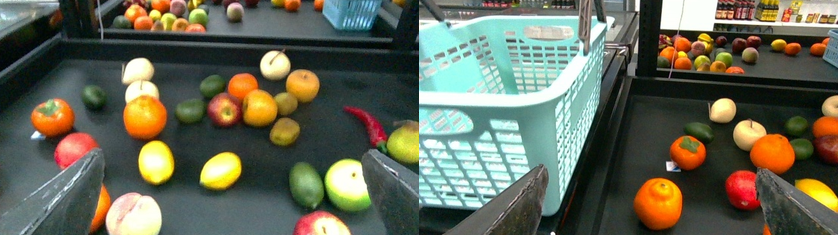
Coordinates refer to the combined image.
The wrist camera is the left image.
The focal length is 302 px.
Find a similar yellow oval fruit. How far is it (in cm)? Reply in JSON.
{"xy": [156, 161], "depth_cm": 57.4}
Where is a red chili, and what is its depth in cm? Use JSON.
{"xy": [369, 124], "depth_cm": 71.0}
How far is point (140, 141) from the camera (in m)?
0.686
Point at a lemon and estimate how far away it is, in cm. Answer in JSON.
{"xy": [221, 169], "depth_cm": 56.1}
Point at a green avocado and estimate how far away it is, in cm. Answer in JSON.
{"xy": [306, 184], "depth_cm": 52.8}
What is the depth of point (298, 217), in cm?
51.4
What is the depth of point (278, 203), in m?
0.541
